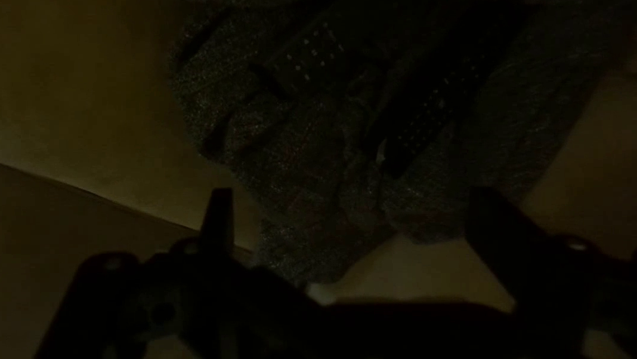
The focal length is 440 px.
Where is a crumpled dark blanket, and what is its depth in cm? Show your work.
Position in the image: (299, 150)
Edges: (182, 106), (584, 106)
Apparent span = 584 − 182 = 402 px
Physical span ≈ 32.2 cm
Distance = focal length × physical span ÷ apparent span = 440 × 32.2 ÷ 402 = 35.2 cm
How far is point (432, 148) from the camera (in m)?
0.374
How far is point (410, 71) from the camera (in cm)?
35.7
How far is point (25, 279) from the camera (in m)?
0.542
